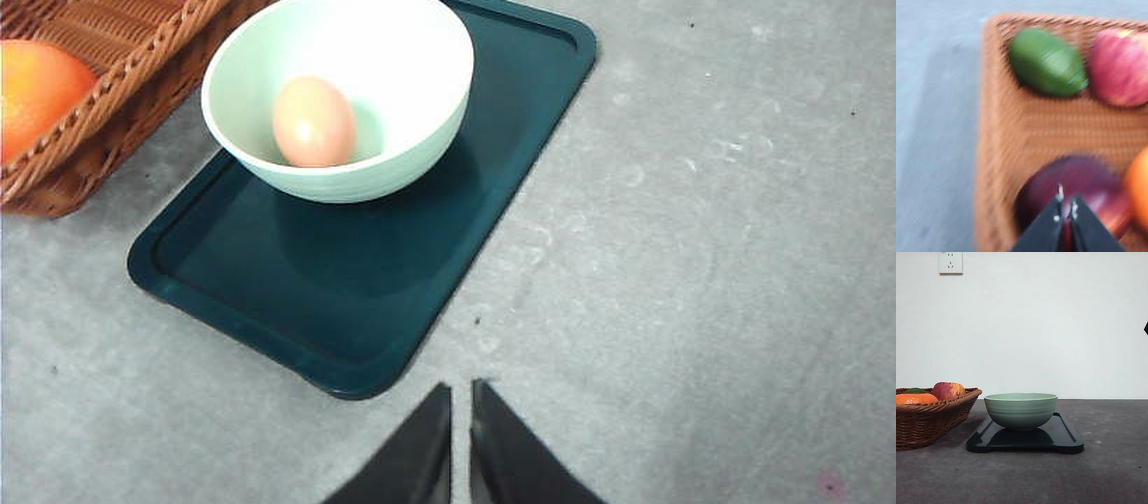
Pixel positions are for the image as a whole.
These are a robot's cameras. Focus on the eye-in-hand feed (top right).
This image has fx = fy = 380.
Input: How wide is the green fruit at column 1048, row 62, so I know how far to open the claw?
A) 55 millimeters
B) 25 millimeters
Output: A)
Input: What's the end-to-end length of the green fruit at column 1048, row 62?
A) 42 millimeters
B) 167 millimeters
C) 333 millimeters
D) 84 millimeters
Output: D)
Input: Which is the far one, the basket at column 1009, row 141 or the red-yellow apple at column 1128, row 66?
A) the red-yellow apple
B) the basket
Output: A)
